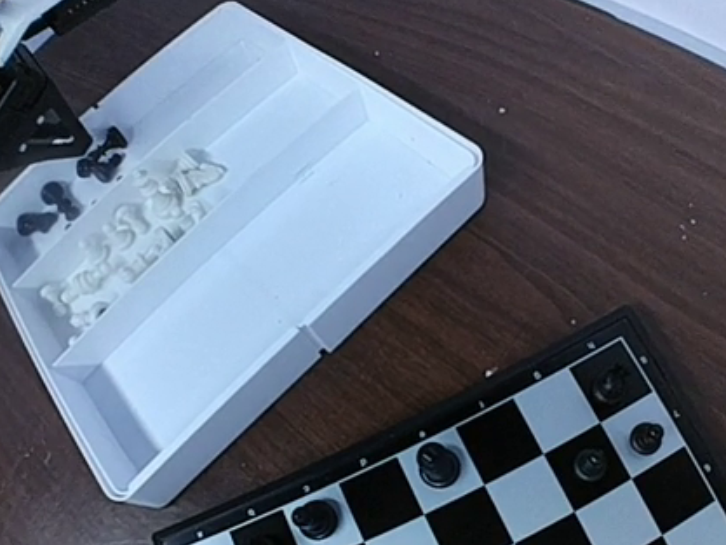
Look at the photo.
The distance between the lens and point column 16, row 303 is 346mm.
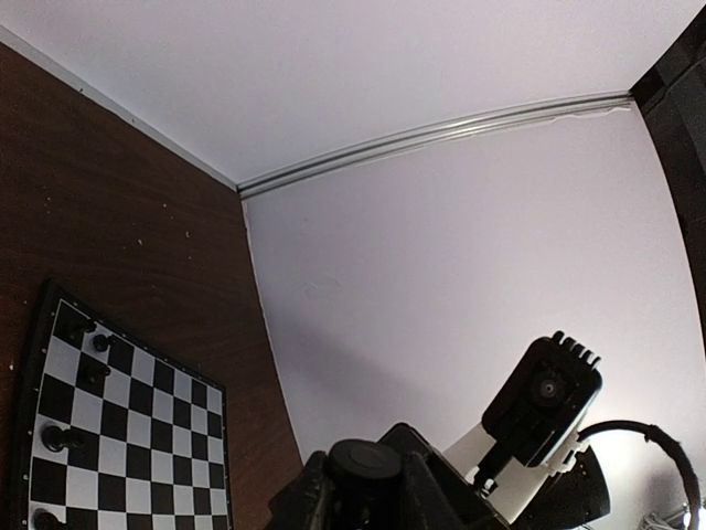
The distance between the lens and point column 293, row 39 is 395mm.
